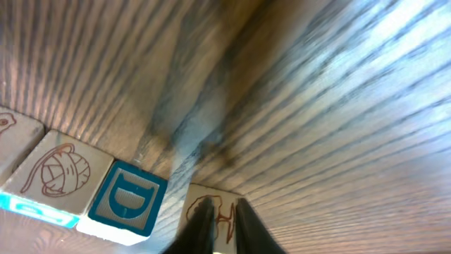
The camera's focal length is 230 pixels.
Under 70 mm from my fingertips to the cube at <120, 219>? Yes
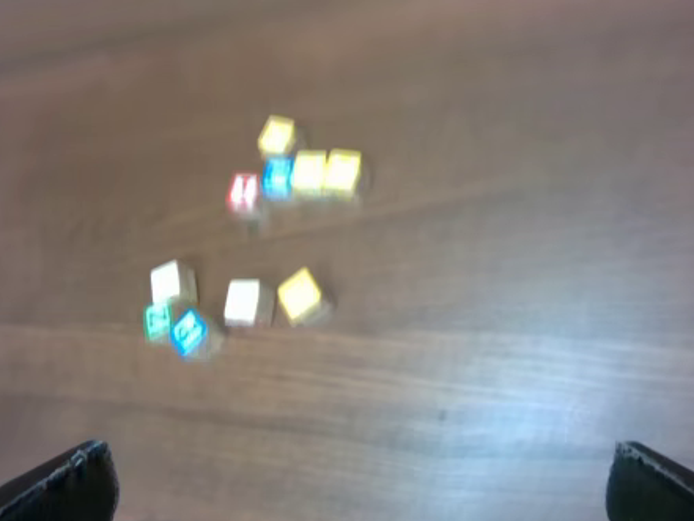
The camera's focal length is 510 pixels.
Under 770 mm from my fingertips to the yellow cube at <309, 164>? Yes
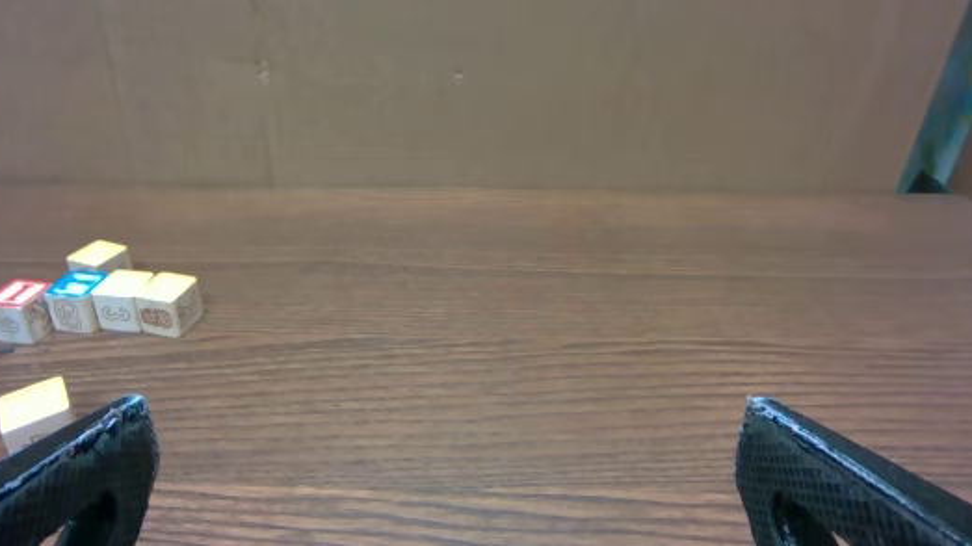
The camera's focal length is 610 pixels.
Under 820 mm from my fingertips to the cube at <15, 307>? Yes
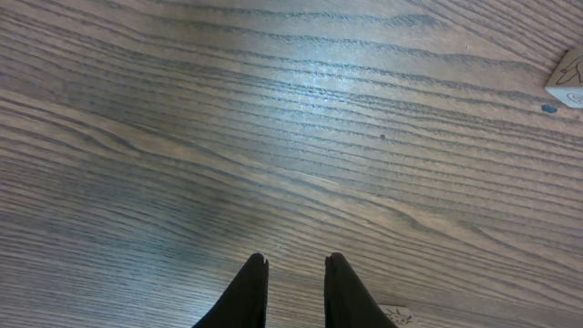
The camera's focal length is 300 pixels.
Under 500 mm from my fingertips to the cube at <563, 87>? Yes
